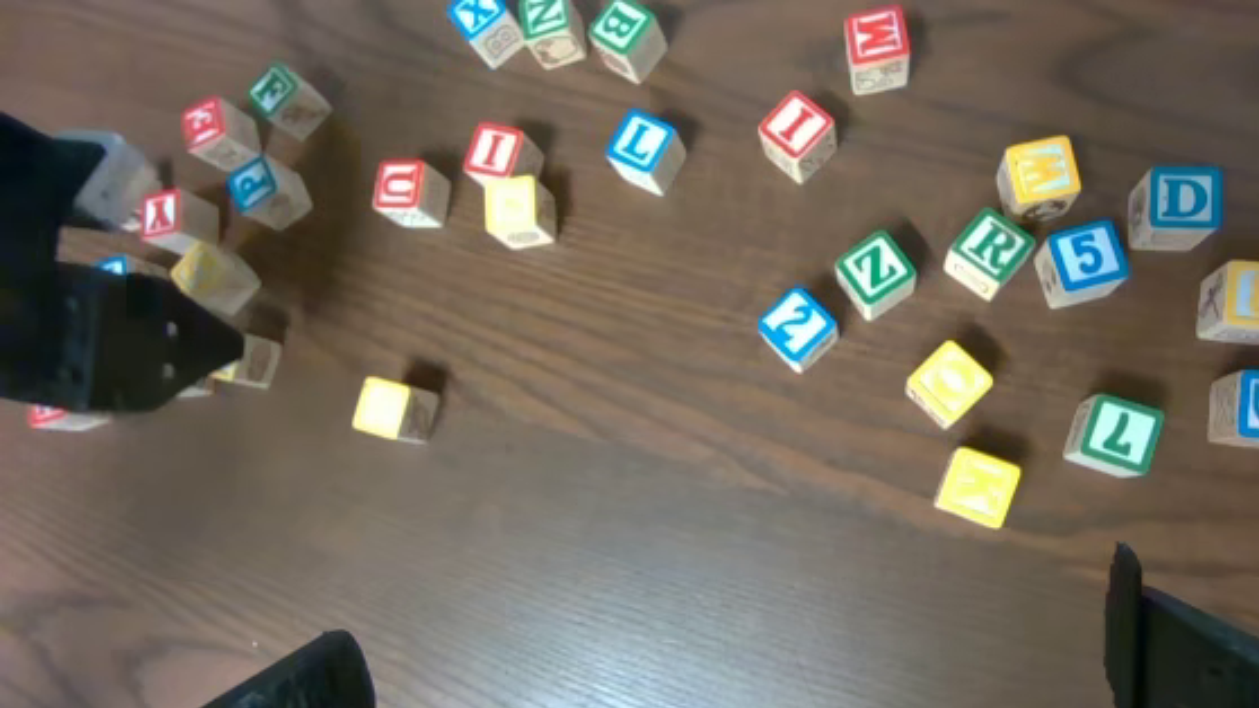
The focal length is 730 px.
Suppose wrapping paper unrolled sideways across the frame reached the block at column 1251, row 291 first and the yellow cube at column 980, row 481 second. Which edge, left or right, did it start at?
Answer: Right.
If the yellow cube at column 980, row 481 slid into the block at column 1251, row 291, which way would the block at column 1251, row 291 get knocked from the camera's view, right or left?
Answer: Right.
